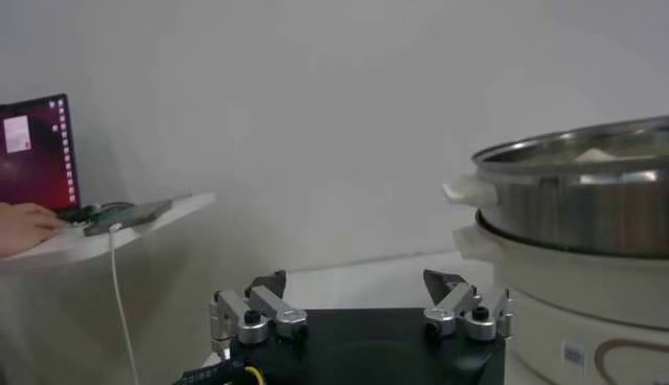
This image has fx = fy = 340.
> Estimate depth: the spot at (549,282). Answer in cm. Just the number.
29.4
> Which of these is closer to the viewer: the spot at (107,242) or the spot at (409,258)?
spot at (107,242)
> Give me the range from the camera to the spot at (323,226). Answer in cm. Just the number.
74.1
